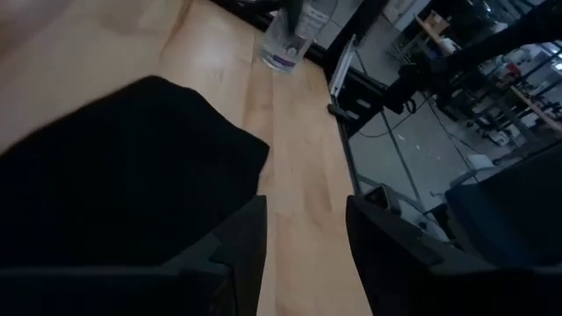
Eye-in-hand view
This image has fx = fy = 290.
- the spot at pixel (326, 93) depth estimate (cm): 63.5
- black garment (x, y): (115, 176)
